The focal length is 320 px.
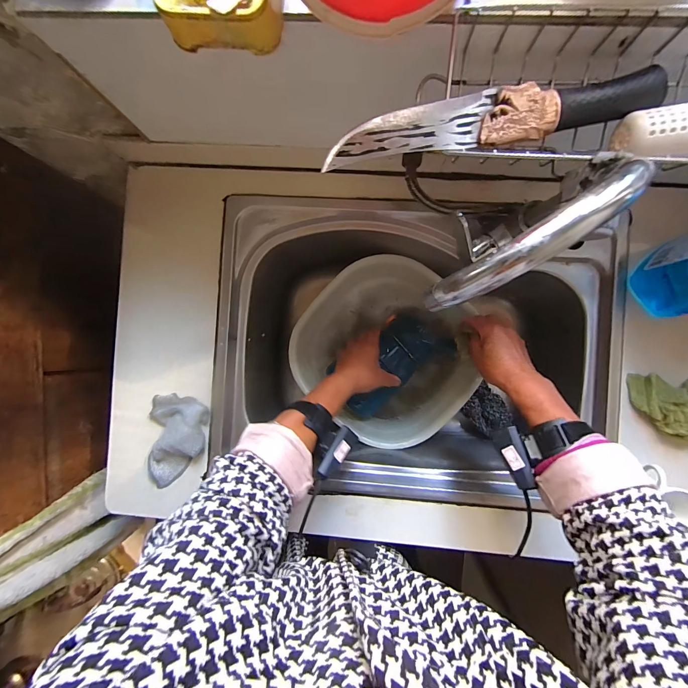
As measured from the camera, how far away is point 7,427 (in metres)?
0.501

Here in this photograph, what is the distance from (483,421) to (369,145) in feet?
1.658

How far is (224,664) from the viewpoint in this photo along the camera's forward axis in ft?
0.604

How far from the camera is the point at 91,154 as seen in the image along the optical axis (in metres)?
0.488

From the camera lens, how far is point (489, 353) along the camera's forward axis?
1.375ft

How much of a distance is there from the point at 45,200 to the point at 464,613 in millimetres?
813

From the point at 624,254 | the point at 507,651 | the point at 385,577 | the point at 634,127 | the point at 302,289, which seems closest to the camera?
the point at 507,651

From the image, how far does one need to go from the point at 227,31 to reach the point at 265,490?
375mm

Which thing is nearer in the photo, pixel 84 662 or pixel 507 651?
pixel 84 662

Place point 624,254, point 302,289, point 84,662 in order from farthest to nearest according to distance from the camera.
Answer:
point 302,289
point 624,254
point 84,662

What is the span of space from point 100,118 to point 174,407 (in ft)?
1.271

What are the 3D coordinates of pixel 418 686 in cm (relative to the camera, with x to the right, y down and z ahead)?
(3.8, 17.5, 16.4)

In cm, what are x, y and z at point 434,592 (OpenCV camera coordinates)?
(7.5, 20.7, 26.7)

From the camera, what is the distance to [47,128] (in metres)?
0.434

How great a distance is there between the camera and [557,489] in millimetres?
318

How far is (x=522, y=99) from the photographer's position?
0.802ft

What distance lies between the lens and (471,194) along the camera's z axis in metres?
0.472

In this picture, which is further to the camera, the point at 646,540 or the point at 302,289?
the point at 302,289

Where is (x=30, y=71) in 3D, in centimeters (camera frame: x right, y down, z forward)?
(-32.6, -28.5, 33.5)

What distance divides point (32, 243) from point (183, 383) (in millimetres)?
355

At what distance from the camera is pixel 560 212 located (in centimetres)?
18.6

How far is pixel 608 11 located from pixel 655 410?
0.441m

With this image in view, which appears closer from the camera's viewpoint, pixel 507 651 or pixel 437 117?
pixel 507 651
